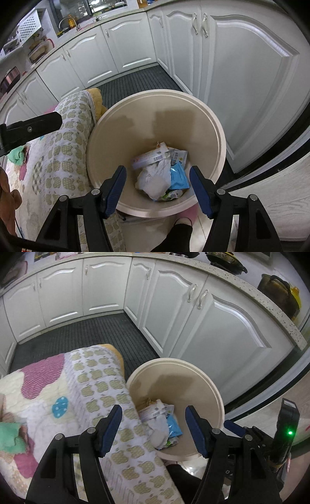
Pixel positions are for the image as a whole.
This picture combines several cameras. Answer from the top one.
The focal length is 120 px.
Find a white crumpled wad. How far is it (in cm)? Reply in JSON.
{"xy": [155, 179], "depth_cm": 33.4}
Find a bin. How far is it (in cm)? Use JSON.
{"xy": [221, 135], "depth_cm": 18.3}
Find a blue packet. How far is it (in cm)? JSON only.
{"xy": [179, 177], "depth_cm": 33.7}
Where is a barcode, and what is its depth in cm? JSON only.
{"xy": [158, 158], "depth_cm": 36.5}
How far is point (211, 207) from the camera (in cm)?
6.1
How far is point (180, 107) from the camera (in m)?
0.28
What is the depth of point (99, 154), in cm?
23.3
